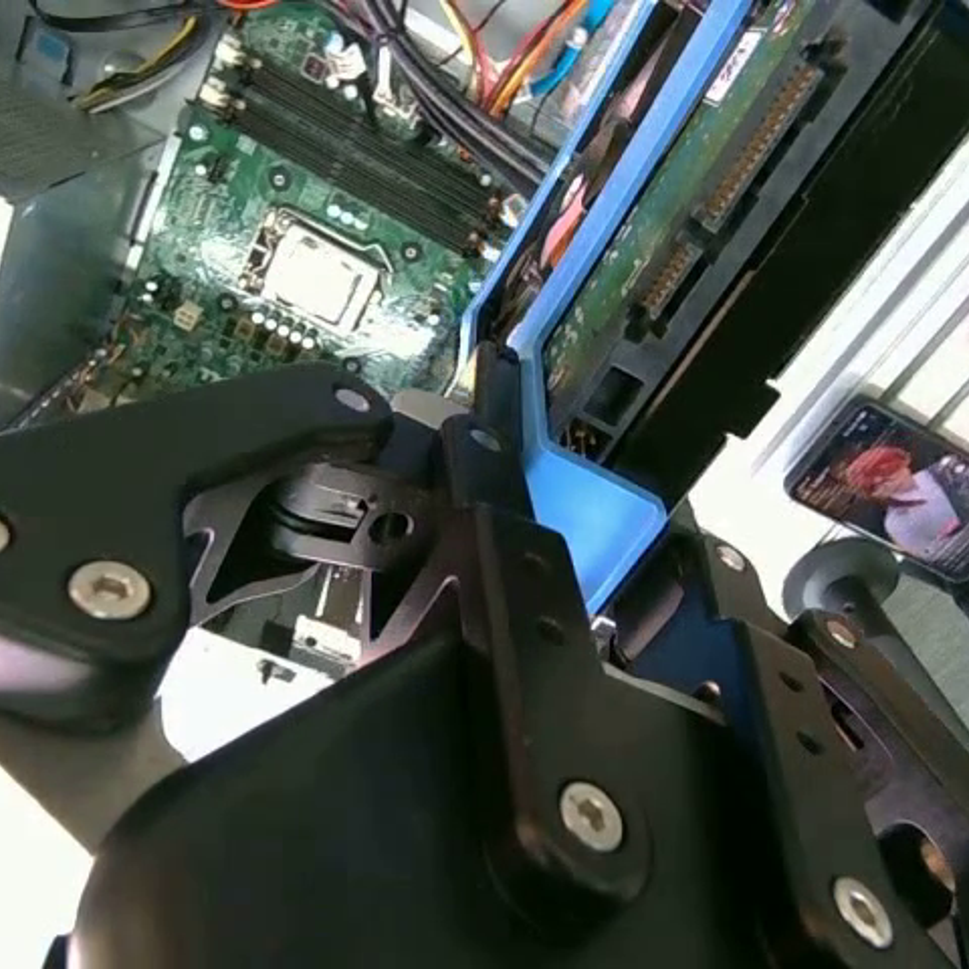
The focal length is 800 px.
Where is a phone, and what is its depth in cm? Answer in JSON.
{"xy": [883, 475], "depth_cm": 50.3}
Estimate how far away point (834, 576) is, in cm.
54.6
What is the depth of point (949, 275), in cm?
44.9
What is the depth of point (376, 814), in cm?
6.3
